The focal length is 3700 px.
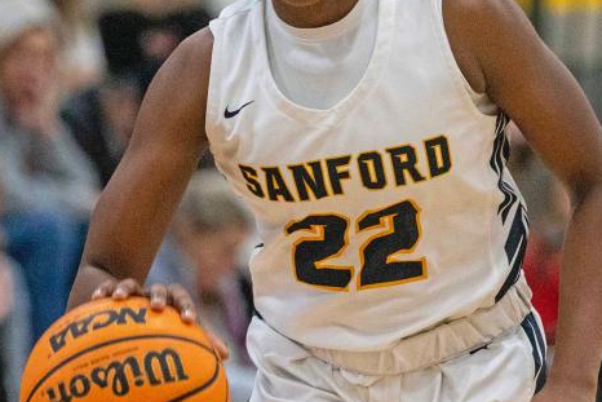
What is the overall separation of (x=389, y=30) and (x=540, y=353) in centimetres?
80

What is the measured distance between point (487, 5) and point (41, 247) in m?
7.43

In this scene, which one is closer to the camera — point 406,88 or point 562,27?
point 406,88

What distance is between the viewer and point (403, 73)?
299 inches

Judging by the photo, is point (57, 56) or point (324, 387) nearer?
point (324, 387)

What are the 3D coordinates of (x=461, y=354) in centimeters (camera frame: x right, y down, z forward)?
(33, 32, 767)

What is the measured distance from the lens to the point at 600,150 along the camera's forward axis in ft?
24.6

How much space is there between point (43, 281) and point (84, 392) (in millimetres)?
7503

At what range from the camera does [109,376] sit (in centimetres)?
737

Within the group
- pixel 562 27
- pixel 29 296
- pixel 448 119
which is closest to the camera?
pixel 448 119

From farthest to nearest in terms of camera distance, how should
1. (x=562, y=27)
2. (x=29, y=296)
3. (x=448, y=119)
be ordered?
(x=562, y=27) → (x=29, y=296) → (x=448, y=119)

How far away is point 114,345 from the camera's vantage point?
24.3 feet

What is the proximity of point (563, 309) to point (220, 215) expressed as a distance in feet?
24.0

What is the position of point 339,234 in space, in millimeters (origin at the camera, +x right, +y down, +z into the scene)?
(78, 69, 7622)

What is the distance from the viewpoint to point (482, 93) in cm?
764

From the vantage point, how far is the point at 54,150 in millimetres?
15650

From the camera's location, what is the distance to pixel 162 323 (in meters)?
7.51

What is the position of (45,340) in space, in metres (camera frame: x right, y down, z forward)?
(-0.52, 0.29, 7.58)

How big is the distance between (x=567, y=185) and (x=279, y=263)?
65 cm

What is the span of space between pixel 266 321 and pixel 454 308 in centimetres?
53

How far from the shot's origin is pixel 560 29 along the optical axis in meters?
25.6

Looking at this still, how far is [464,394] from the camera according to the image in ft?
24.8
